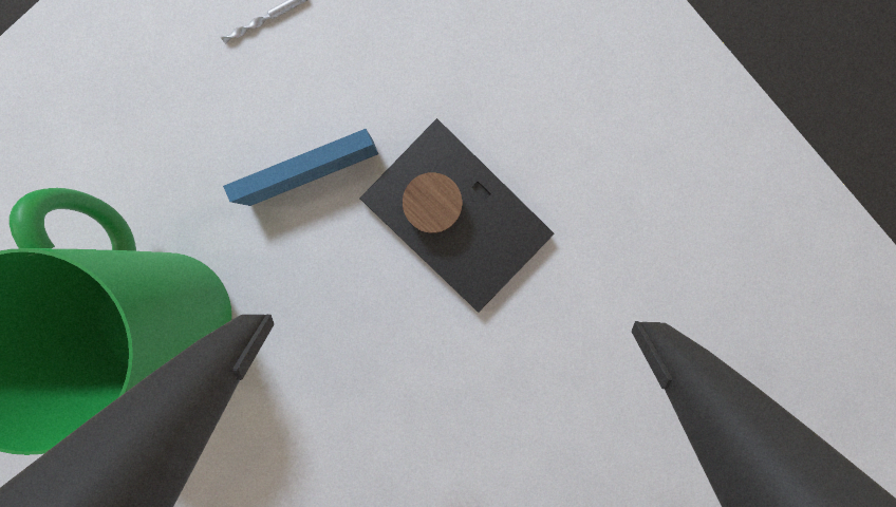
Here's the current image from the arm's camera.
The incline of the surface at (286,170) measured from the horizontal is 0 deg.
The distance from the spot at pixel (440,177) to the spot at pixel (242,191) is 4.2 inches.
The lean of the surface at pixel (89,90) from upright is 90 deg.
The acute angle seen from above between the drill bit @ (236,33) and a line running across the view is 29 deg.
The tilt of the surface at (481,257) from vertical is 90 deg.
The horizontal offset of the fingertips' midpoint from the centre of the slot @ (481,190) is 2.3 inches.
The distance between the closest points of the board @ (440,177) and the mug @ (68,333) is 3.8 inches.
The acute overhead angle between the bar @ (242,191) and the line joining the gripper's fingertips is 23 deg.
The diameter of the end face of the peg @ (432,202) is 1.3 inches.
